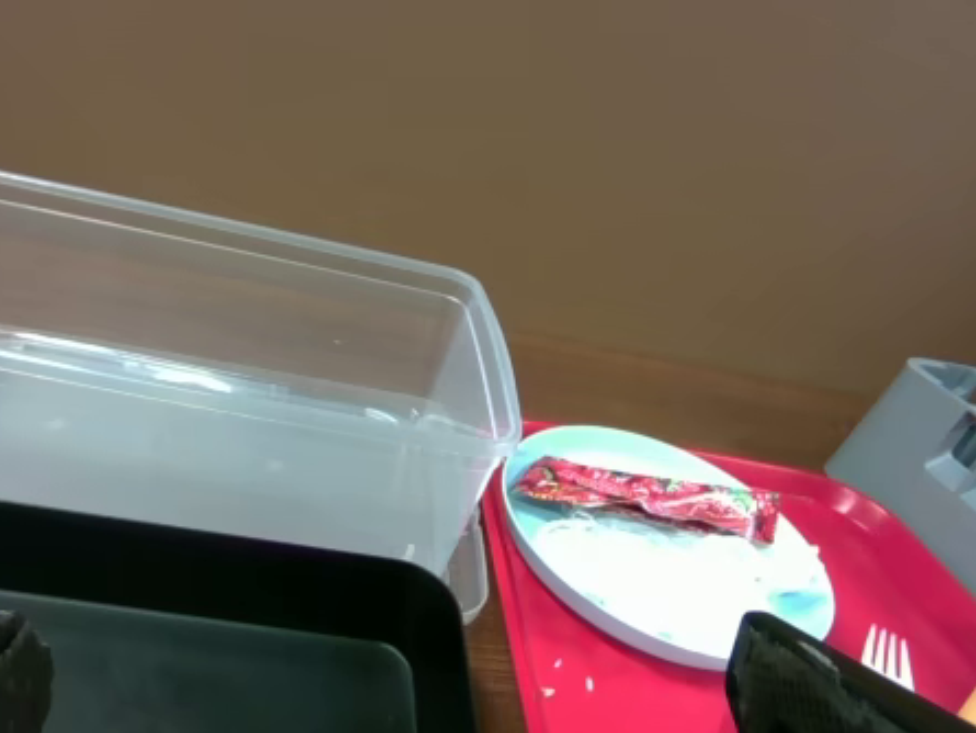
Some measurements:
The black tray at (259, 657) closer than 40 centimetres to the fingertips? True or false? True
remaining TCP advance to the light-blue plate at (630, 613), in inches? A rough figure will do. 8 inches
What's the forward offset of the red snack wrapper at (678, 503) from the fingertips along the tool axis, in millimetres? 252 millimetres
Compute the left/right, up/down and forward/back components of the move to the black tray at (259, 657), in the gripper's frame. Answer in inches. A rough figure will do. 2 inches to the left, then 6 inches down, then 6 inches forward
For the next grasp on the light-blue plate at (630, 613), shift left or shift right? Right
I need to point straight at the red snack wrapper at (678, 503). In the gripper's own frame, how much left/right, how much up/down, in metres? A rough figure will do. 0.16 metres to the right, then 0.15 metres down
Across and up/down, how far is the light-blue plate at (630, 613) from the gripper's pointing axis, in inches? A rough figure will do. 5 inches to the right, then 7 inches down
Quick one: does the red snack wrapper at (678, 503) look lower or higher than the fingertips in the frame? Higher
